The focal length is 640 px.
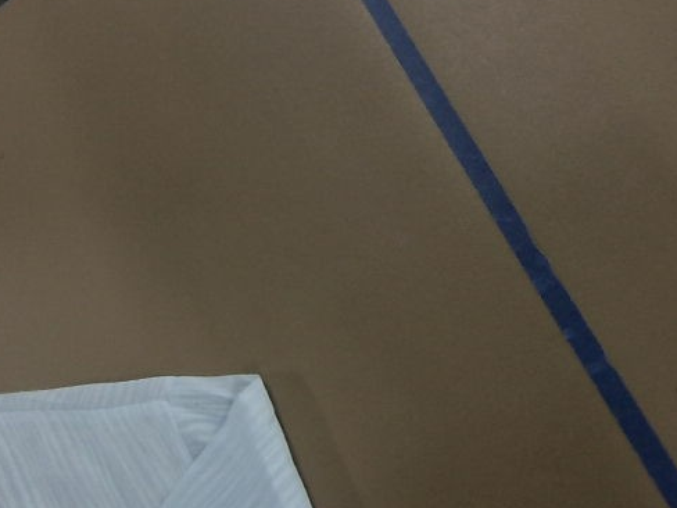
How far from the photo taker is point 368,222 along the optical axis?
0.942 ft

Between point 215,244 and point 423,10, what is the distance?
0.480ft

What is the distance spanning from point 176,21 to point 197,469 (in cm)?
22.1

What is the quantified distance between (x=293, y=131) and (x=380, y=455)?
0.15 meters

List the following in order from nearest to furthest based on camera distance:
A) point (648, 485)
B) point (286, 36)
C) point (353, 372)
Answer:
point (648, 485) < point (353, 372) < point (286, 36)

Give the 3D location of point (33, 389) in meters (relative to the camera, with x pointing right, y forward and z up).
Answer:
(-0.157, 0.339, -0.070)

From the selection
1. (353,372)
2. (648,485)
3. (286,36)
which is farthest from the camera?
(286,36)

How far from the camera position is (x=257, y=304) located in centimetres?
30.2

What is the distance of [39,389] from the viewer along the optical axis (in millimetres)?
338

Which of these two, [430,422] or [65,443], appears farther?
[65,443]

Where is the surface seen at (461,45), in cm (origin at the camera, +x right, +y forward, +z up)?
(5.4, 28.0, 9.3)

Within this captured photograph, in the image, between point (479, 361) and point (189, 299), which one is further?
point (189, 299)

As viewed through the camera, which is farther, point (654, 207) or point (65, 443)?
point (65, 443)

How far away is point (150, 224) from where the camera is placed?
0.32 metres

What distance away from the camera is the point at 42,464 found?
33.1 cm

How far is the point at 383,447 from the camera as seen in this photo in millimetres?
276

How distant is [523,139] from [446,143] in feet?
0.11

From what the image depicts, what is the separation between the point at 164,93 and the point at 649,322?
25.0 cm

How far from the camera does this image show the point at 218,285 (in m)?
0.31

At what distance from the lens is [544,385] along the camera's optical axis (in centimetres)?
25.8

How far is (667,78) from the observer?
251 mm

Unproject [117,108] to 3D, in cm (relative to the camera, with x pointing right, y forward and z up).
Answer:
(-11.5, 33.6, 7.6)

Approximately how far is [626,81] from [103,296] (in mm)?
264
